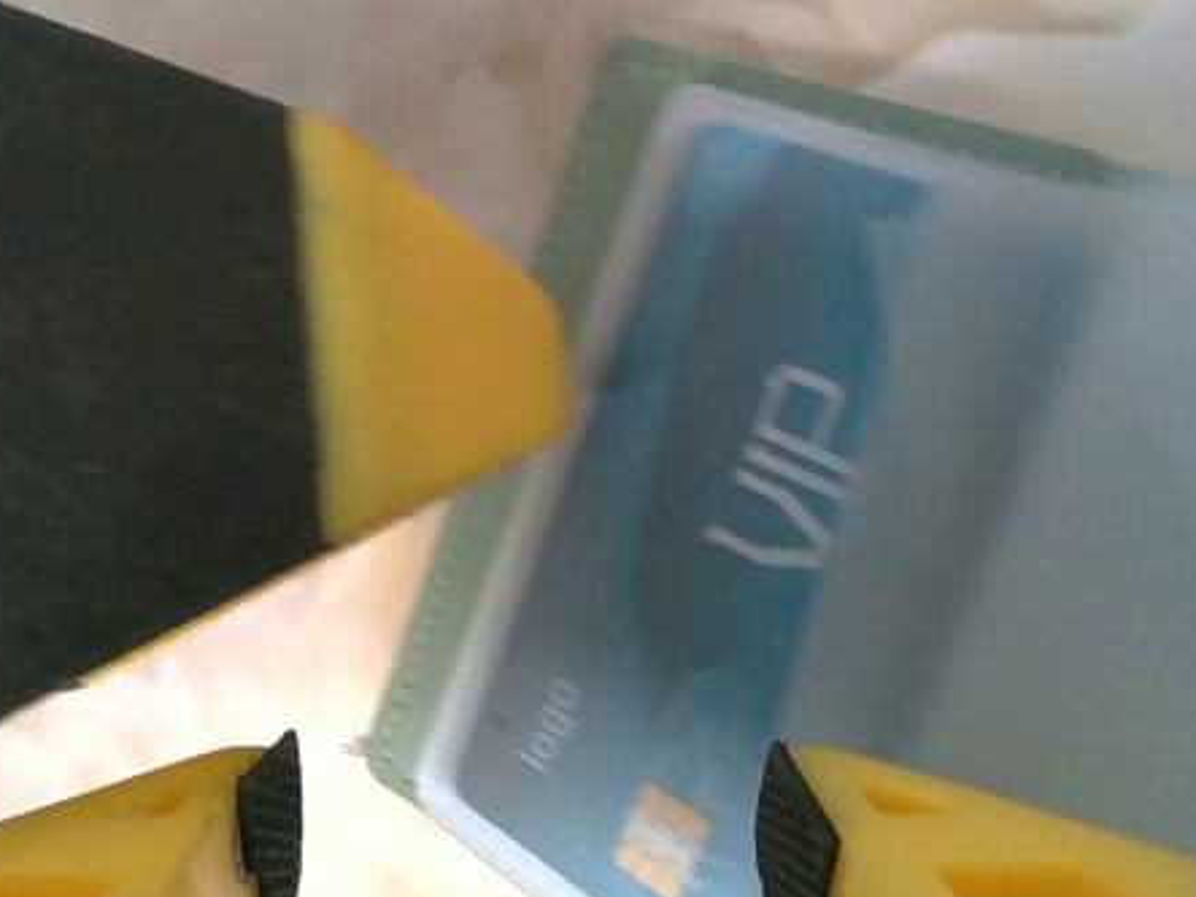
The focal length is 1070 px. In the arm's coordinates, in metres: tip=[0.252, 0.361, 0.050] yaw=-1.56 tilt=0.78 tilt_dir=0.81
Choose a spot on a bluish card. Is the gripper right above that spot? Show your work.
Bluish card: at (633, 698)
Going straight down, the gripper lands at: (671, 735)
Error right in the picture ≈ -0.004 m
Error up in the picture ≈ 0.003 m
Picture right, in the arm's axes = (cos(yaw), sin(yaw)) = (cos(-1.56), sin(-1.56)) = (0.011, -1.000)
Picture up, in the arm's axes = (-sin(yaw), cos(yaw)) = (1.000, 0.011)
Move = error right × picture right + error up × picture up = -0.004 × (0.011, -1.000) + 0.003 × (1.000, 0.011) = (0.003, 0.004) m
Target = tip + move = (0.252, 0.361) + (0.003, 0.004) = (0.255, 0.365) m
Length of the move = √(0.003² + 0.004²) = 0.005 m
Lined up (within 0.02 m)? 0.005 < 0.02, so yes
